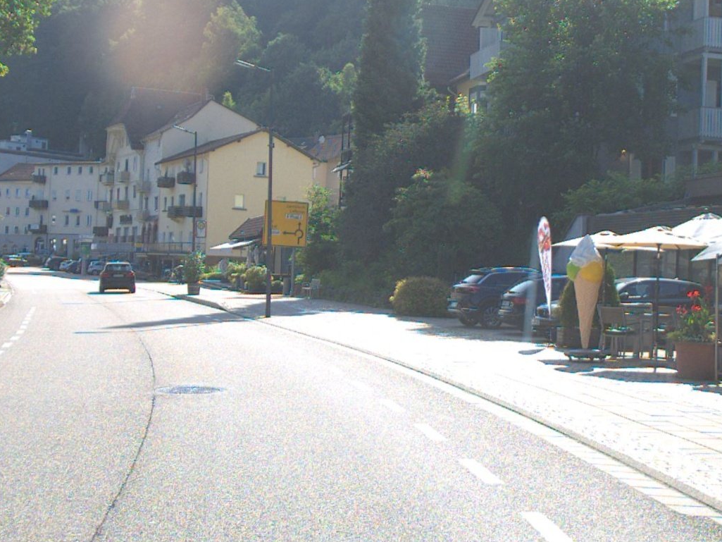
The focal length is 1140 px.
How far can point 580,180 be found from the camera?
138 ft

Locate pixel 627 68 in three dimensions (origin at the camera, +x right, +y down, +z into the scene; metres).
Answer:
(10.26, -7.41, 43.75)

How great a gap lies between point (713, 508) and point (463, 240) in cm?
3311

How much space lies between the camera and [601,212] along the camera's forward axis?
34.3 m

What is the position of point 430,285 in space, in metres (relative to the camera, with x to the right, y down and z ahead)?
(2.15, 0.44, 35.41)

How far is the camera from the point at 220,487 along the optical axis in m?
7.71

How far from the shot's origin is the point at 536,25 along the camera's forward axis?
136ft

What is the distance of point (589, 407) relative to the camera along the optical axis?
40.3 ft

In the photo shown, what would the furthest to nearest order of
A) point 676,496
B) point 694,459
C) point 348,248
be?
point 348,248, point 694,459, point 676,496

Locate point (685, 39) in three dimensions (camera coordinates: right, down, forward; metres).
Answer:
(12.50, -8.50, 43.83)

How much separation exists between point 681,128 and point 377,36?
15.9 metres

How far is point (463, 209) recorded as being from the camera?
40069 millimetres

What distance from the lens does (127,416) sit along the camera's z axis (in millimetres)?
11251

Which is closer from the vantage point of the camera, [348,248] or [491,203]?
[491,203]

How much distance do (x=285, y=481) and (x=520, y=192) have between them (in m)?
35.1

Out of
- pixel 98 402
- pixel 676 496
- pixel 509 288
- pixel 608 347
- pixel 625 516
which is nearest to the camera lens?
pixel 625 516

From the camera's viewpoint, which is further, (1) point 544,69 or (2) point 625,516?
(1) point 544,69

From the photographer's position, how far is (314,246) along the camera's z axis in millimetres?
55490

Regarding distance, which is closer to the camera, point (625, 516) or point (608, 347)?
point (625, 516)

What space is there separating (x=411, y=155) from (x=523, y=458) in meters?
35.7

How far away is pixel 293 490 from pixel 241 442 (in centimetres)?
200

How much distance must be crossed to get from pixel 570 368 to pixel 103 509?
11.5 metres

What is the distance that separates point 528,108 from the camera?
4192cm
